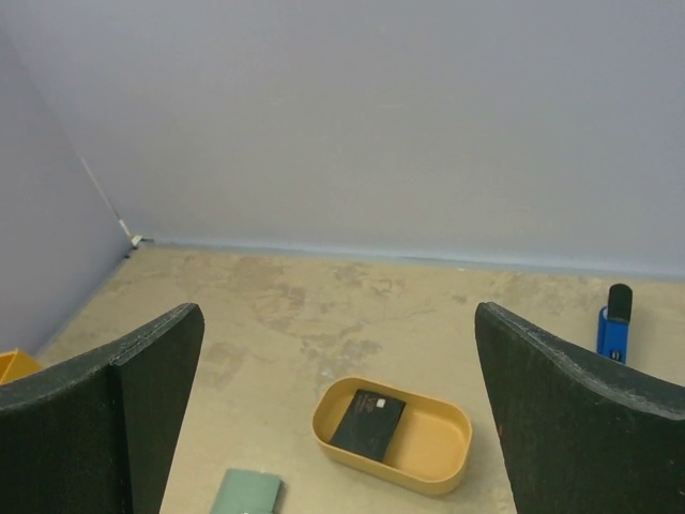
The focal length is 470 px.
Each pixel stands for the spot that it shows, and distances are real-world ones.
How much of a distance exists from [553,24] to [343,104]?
11.43 inches

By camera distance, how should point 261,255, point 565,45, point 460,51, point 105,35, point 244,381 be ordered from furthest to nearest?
point 261,255, point 105,35, point 244,381, point 460,51, point 565,45

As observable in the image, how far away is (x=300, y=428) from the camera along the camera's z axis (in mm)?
611

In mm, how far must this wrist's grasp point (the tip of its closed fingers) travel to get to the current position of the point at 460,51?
545

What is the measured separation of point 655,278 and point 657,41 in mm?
344

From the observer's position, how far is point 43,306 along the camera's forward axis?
0.882 meters

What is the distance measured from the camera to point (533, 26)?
1.804 feet

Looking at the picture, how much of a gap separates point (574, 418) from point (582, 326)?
0.638 m

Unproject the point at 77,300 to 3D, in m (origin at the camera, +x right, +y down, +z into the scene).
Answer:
(-0.549, 0.090, 0.955)

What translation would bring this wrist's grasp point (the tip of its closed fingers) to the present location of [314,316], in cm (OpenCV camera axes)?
(-4.5, 8.0, 61.3)

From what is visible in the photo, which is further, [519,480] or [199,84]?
[199,84]

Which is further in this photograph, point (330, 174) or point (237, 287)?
point (237, 287)

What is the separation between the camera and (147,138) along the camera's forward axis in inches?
33.60

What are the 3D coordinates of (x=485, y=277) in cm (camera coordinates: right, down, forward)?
(23.2, 3.4, 75.5)

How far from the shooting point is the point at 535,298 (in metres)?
0.701

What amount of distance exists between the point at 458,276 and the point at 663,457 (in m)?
0.718

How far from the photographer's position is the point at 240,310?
80.8cm

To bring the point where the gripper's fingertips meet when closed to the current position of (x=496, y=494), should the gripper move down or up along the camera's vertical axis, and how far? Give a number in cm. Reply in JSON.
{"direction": "down", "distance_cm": 24.4}

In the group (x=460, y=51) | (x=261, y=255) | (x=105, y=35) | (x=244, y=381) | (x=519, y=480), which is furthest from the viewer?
(x=261, y=255)

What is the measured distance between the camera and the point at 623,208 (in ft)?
2.169

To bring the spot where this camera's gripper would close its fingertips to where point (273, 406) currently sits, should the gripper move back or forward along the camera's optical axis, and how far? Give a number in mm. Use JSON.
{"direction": "forward", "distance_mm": 497}

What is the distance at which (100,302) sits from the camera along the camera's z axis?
898 mm

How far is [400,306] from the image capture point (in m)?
0.740

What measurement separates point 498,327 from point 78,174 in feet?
3.324

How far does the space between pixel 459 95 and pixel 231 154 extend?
40.1 cm

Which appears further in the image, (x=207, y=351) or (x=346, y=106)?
(x=207, y=351)

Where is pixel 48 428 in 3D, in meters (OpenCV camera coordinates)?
(-0.046, 0.027, 0.072)
